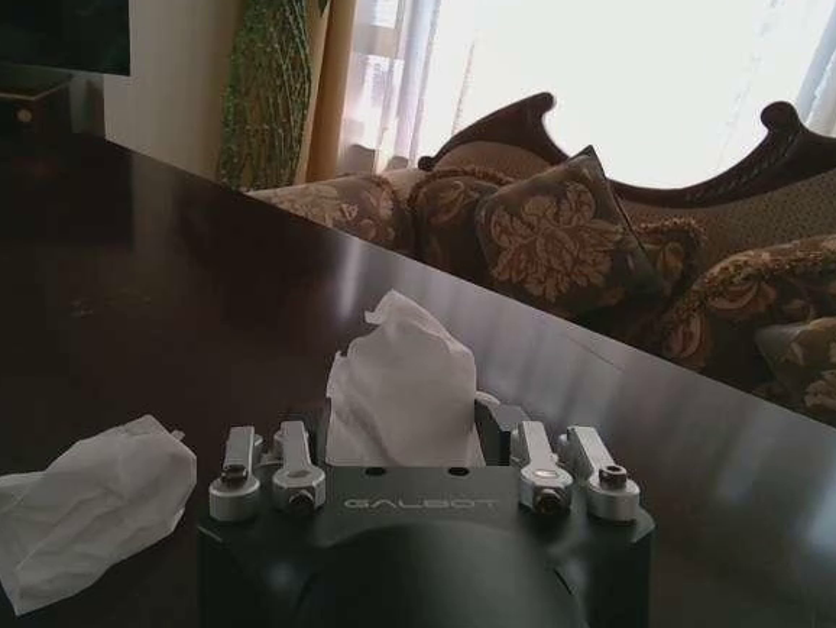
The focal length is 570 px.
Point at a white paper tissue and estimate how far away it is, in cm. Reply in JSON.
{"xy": [65, 521], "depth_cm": 17.0}
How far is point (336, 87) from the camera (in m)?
2.547
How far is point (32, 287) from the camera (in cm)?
33.3
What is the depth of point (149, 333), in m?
0.306
